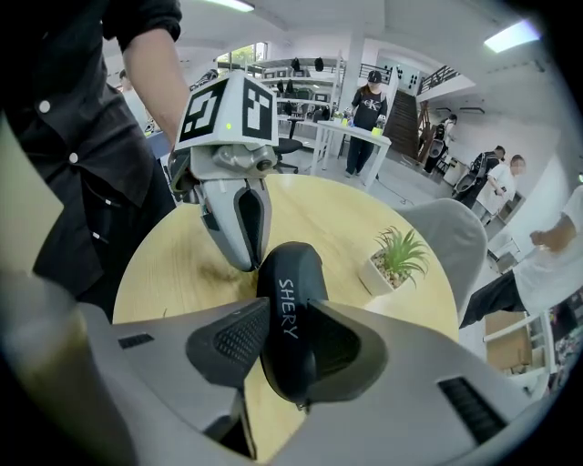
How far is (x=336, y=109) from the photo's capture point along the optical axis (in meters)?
2.094

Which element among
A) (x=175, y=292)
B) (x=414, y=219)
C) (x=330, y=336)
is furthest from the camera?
(x=414, y=219)

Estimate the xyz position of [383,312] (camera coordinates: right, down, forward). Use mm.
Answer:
(127, 111, 149)

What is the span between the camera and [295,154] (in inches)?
99.90

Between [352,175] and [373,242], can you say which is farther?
[352,175]

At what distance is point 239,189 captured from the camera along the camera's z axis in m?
0.131

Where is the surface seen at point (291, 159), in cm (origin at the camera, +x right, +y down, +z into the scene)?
(3.0, -130.3, 232.4)

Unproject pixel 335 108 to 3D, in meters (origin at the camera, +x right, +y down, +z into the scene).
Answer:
(0.887, -2.401, 2.081)

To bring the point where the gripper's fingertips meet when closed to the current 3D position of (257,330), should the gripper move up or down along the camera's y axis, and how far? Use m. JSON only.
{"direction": "down", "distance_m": 0.022}

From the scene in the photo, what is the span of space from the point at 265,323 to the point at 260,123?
0.178 m

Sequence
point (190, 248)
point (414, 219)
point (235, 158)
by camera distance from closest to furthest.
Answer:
point (235, 158), point (190, 248), point (414, 219)

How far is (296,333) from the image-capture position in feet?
0.332

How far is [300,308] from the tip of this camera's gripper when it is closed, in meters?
0.022

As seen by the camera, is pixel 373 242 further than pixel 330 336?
Yes

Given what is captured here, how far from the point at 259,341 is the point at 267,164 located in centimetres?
16.8

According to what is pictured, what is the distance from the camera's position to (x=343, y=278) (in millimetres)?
182

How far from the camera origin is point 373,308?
153 mm

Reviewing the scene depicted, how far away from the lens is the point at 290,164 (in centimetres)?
218.2

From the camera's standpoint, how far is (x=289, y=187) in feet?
1.071

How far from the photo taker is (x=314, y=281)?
5.20 inches

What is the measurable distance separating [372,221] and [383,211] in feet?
0.220

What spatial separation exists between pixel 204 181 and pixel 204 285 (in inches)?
5.40

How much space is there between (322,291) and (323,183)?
0.990 ft

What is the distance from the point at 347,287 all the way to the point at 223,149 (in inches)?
8.34

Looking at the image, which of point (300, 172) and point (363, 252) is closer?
point (363, 252)

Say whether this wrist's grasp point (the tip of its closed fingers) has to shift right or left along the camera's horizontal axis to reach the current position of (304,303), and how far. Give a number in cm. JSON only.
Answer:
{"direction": "right", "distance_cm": 2.0}

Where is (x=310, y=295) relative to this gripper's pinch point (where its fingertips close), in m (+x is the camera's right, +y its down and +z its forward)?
(0.026, 0.007, 0.014)
